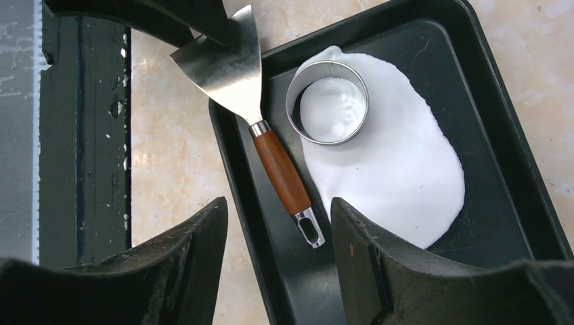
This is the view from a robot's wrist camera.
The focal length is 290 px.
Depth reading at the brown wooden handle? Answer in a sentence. The distance from the camera to the brown wooden handle is 26.0 centimeters.
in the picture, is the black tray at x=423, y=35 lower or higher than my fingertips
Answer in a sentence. The black tray at x=423, y=35 is higher in the picture.
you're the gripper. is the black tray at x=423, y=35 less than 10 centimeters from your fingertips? no
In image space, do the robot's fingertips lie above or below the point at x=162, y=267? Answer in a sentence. The robot's fingertips appear above the point at x=162, y=267 in the shot.
